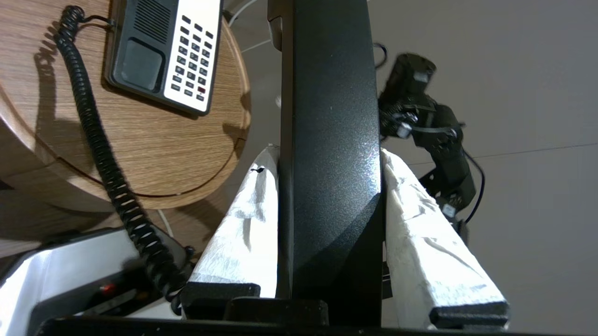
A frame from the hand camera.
Please tell me whether the spot at column 419, row 163 or the phone handset at pixel column 330, row 140 is farther from the camera. -> The more distant is the spot at column 419, row 163.
Less than 0.4 m between the lens and the spot at column 473, row 117? Write 1 for yes and 0 for no. -> 0
At what distance from the camera does the spot at column 525, row 134 appear? A rough figure will do. -> I'd estimate 0.77 m.
